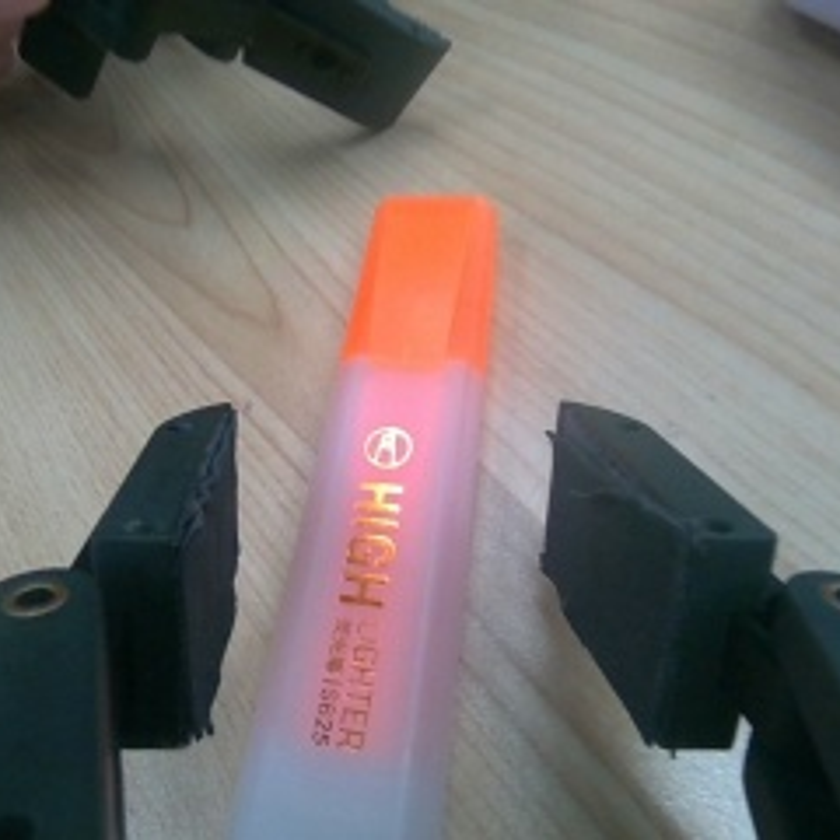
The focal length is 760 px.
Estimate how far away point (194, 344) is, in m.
0.15
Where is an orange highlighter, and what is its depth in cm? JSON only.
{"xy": [397, 540], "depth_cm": 10.5}
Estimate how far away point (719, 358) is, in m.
0.13
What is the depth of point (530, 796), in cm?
9.7
